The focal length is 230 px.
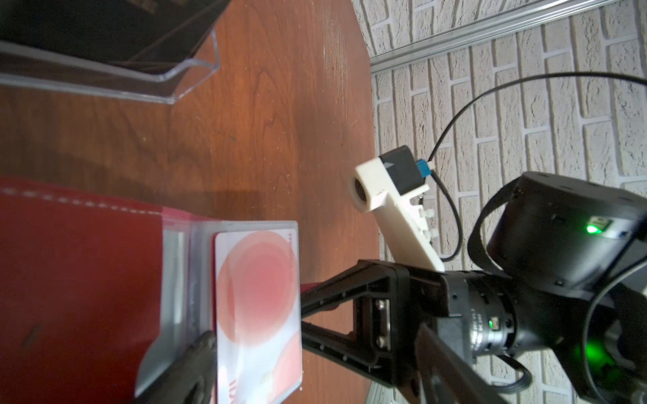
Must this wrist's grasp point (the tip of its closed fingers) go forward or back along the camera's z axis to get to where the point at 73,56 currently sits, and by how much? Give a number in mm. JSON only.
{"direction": "back", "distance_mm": 31}

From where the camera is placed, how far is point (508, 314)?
154 millimetres

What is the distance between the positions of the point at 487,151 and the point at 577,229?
0.52 m

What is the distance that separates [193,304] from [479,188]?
64.8 cm

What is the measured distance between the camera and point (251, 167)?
15.3 cm

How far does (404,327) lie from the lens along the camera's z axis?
0.14 m

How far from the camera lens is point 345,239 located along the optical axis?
341 millimetres

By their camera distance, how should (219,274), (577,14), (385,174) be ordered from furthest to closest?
1. (577,14)
2. (385,174)
3. (219,274)

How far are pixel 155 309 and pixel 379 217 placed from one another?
148 millimetres

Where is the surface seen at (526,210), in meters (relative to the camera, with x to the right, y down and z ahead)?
(0.132, 0.000, 0.141)

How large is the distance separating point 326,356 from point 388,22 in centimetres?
64.6

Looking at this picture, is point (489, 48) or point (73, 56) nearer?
point (73, 56)

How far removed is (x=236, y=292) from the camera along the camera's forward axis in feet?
0.31

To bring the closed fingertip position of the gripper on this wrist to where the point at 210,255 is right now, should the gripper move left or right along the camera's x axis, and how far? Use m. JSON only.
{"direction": "left", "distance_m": 0.040}

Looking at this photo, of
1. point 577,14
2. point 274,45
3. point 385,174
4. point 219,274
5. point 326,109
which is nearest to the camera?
point 219,274

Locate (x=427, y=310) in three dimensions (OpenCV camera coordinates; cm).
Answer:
(6.5, 5.5, 13.2)

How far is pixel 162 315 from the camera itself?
0.07 m

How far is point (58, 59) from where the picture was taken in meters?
0.06

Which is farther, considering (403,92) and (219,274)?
(403,92)

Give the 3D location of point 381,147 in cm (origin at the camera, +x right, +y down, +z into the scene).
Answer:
(18.7, -16.6, 64.7)

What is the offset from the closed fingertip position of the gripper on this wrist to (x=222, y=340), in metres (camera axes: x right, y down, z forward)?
(-0.036, -0.003, -0.005)

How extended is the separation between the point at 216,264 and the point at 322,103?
0.24 meters

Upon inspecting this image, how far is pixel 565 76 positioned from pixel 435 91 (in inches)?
9.86

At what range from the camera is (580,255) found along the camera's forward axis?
4.92 inches

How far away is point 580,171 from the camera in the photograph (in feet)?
1.56

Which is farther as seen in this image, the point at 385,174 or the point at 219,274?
the point at 385,174

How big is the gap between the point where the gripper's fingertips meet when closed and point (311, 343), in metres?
0.06
